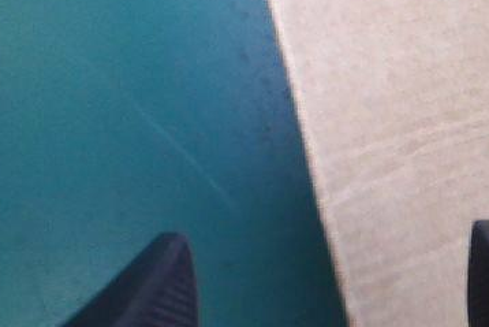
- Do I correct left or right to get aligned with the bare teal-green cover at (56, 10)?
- Left.
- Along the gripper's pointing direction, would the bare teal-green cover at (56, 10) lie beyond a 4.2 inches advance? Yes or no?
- Yes.
